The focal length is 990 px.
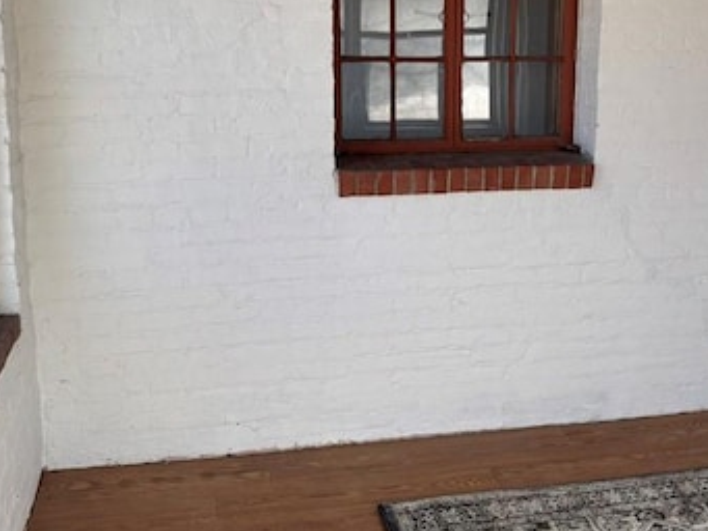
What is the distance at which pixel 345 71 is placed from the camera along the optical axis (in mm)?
3877

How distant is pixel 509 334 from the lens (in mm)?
4022

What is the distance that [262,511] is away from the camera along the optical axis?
354cm

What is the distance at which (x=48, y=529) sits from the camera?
345cm

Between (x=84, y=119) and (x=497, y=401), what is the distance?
1.96 meters

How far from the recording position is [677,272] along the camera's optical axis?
4067 millimetres

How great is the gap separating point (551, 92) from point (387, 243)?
3.20 feet

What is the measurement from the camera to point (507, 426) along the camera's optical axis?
411 centimetres

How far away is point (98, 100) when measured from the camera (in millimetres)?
3531

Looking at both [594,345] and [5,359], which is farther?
[594,345]

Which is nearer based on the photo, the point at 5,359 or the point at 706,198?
the point at 5,359

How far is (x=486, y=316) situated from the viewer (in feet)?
13.1

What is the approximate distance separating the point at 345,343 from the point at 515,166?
959 millimetres

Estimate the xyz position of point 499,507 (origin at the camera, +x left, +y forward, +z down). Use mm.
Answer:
(-510, 3492, 839)

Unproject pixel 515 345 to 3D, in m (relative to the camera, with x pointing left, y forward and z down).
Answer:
(-0.66, 4.04, 0.33)

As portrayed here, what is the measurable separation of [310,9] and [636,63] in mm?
1305

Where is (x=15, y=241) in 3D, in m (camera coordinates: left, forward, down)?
(1.10, 3.35, -0.08)

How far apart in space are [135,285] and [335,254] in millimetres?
744

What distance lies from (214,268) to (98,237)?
43 centimetres

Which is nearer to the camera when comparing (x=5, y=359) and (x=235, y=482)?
(x=5, y=359)

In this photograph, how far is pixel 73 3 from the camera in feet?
11.2
